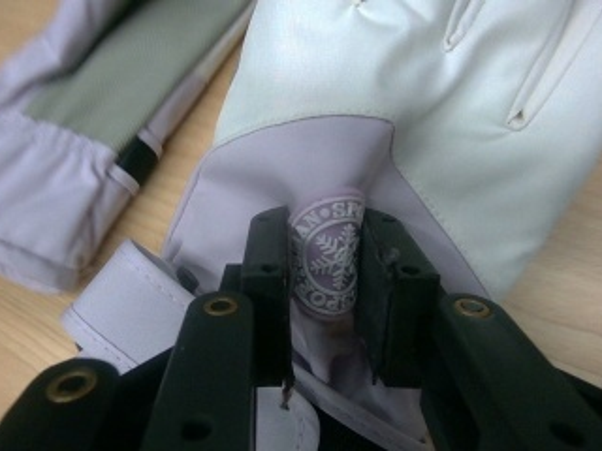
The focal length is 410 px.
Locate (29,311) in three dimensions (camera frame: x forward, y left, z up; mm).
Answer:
(173, 119, -38)

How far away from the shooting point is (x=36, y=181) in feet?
0.52

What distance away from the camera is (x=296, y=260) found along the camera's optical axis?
0.10 metres

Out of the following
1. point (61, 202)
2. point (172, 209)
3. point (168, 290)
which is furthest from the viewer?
point (172, 209)

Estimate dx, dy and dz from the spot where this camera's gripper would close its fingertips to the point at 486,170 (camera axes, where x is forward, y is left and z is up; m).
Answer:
(0.003, -0.048, 0.022)

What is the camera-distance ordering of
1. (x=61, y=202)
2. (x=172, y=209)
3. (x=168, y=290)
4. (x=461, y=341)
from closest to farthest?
1. (x=461, y=341)
2. (x=168, y=290)
3. (x=61, y=202)
4. (x=172, y=209)

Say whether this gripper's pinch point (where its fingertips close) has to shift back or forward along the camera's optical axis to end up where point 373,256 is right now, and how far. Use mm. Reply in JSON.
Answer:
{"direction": "back", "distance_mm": 26}

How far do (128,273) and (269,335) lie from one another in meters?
0.04

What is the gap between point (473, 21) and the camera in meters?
0.11

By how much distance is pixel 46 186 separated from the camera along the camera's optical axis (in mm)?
159

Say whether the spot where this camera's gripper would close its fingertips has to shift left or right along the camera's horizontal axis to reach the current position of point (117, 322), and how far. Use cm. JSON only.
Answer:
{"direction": "left", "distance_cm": 4.3}

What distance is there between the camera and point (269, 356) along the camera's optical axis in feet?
0.25

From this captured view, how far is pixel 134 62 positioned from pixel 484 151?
0.16 metres

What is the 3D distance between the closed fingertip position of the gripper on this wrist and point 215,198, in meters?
0.03

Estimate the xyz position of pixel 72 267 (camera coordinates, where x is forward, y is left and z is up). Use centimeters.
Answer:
(15.2, 8.7, -1.6)

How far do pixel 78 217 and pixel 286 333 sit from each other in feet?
0.39

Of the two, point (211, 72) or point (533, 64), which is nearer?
point (533, 64)

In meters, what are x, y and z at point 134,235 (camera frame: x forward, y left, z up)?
(0.179, 0.074, -0.005)

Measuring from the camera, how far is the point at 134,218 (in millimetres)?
183

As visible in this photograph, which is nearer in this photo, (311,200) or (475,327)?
(475,327)

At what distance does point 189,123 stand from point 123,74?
0.04m

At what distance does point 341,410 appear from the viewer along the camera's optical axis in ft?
0.29

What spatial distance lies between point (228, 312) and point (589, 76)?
11.2 cm

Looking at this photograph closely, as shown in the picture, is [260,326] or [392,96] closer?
[260,326]

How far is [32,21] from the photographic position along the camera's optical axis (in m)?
0.25

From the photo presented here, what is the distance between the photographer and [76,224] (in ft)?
0.51

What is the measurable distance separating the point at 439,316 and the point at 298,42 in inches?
2.84
